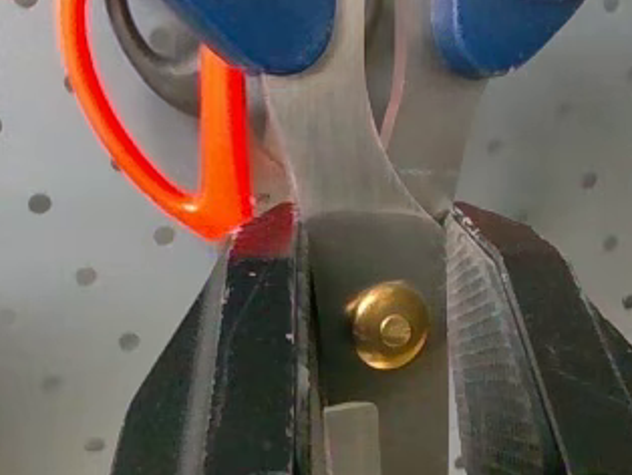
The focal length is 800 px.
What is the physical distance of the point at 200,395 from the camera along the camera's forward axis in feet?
0.225

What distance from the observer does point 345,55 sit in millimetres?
88

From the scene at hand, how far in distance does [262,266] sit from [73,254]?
0.157 metres

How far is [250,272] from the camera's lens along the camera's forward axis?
0.264 ft

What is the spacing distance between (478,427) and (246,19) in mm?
48

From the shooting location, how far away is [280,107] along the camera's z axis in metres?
0.089

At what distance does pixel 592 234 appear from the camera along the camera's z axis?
26.6 cm

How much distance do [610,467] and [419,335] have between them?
3.7cm

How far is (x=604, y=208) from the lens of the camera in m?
0.263

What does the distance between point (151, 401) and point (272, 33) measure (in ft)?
0.130

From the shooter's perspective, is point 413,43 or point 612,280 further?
point 612,280

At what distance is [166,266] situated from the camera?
0.232 m

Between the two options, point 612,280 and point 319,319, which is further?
point 612,280

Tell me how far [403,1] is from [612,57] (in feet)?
0.580

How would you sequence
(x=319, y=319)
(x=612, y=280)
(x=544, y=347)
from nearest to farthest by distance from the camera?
(x=544, y=347) < (x=319, y=319) < (x=612, y=280)

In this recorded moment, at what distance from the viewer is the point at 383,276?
0.317 feet

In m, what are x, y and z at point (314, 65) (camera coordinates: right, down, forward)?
(0.000, -0.019, 0.088)

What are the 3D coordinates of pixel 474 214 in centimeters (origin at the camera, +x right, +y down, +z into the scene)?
(1.8, -0.3, 9.2)

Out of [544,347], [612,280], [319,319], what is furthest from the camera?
[612,280]

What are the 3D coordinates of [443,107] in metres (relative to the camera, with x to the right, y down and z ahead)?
(0.015, -0.015, 0.093)

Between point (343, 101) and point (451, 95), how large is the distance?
0.043ft

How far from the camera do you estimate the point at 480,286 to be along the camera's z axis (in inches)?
3.31
